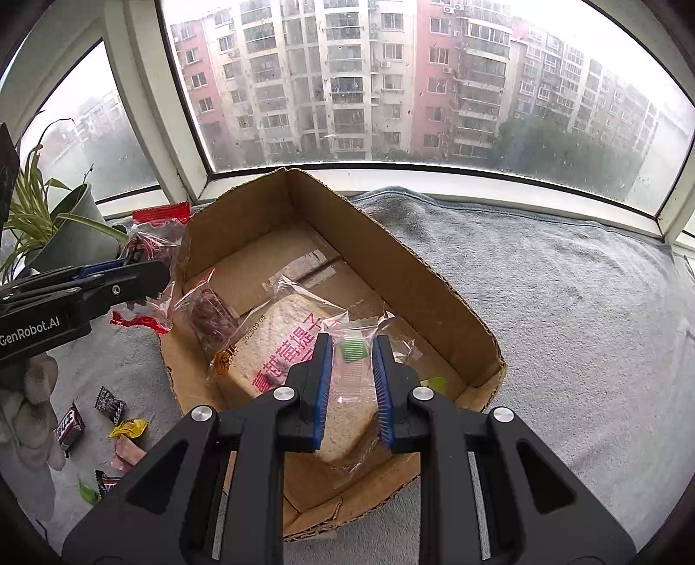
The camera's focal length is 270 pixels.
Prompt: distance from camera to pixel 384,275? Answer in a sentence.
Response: Pixel 384,275 sits 20.6 cm from the camera.

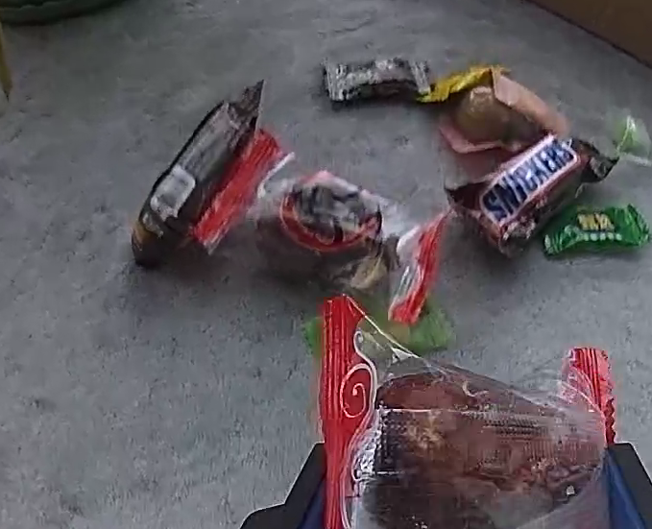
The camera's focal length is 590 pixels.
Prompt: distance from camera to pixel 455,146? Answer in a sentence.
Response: Pixel 455,146 sits 24.0 cm from the camera.

